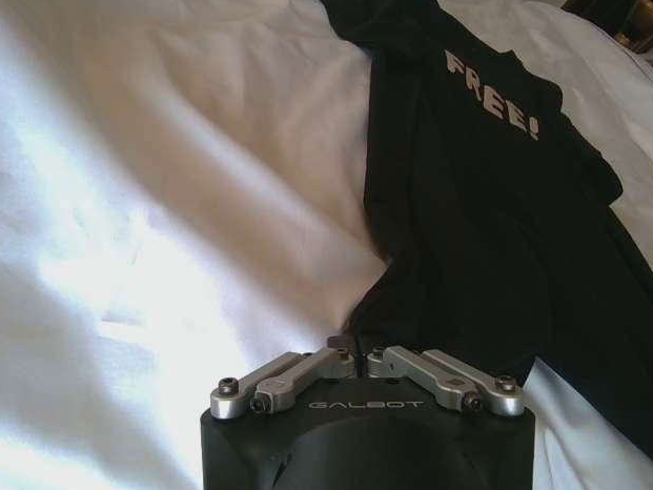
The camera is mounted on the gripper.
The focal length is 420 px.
The point at (24,142) and the point at (77,389): distance?
[A] 0.108 meters
[B] 0.172 meters
A

distance from camera to the point at (621,152)?
[A] 0.753 meters
[B] 0.371 meters
A

Can you tell me which is farther away, the point at (122,247) or the point at (244,11)?
[A] the point at (122,247)
[B] the point at (244,11)
B

Does the point at (527,323) lie farther from the camera than the point at (77,389)?
[A] Yes
[B] No
A

Estimate, in the real 3D scene, the distance from the point at (527,323) to the point at (122,247).
[A] 0.140 meters
[B] 0.267 meters
[C] 0.510 meters
[D] 0.073 meters
B

Give me the range from the camera to the point at (24,142).
[A] 0.180 meters
[B] 0.350 meters
A

So how far is the point at (621,152) from the point at (274,8)?
[A] 0.335 meters
[B] 1.447 meters
[C] 0.696 meters
[D] 3.006 meters
C

